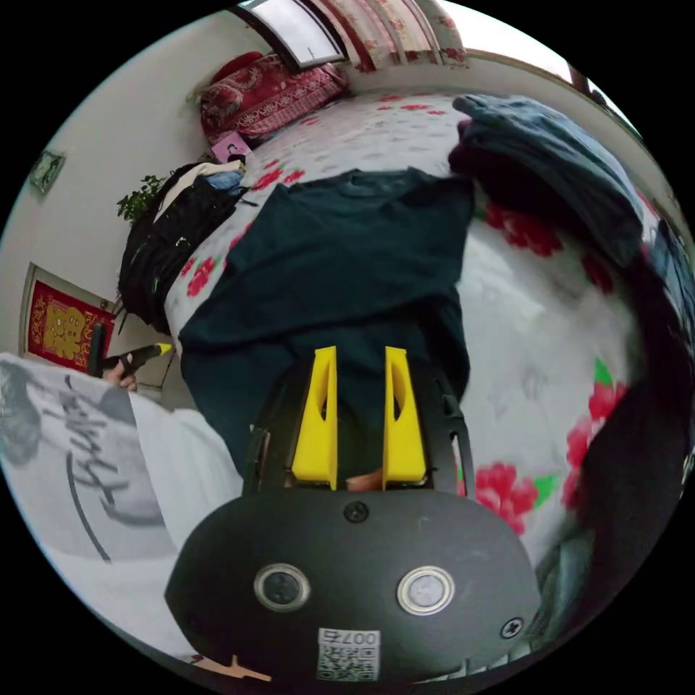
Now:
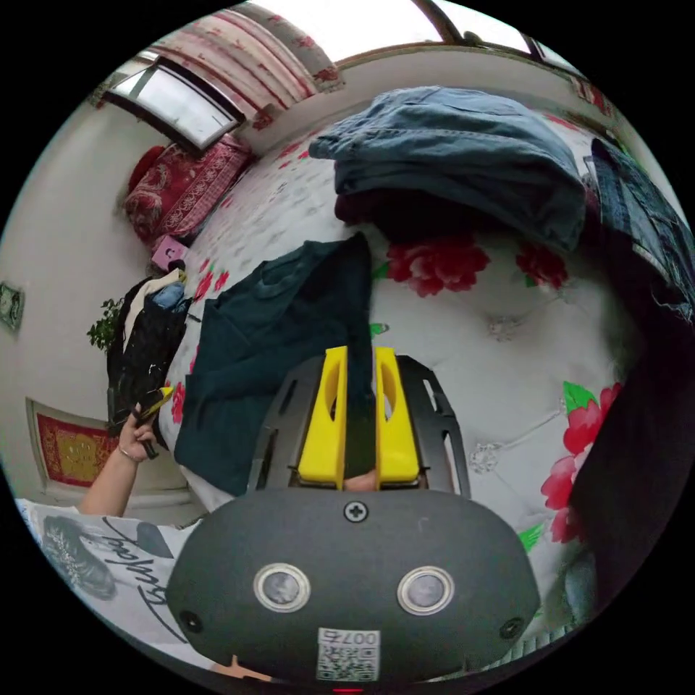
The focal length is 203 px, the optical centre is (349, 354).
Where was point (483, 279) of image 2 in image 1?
[556, 257]
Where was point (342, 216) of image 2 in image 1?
[452, 161]
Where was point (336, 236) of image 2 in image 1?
[441, 174]
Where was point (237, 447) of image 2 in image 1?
[275, 317]
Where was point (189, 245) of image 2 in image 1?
[253, 148]
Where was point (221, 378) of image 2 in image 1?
[280, 249]
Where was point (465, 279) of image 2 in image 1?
[544, 250]
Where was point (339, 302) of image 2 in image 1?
[442, 217]
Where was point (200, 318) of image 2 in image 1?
[258, 202]
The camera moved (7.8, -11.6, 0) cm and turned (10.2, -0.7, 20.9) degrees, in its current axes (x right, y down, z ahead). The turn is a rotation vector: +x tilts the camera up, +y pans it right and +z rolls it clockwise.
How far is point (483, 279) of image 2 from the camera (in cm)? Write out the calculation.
In image 1: (556, 257)
Lens distortion: too large to triangulate
Depth by eye ≈ 21.1 cm
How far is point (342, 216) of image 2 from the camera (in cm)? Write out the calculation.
In image 1: (452, 161)
Lens distortion: too large to triangulate
Depth by eye ≈ 30.9 cm
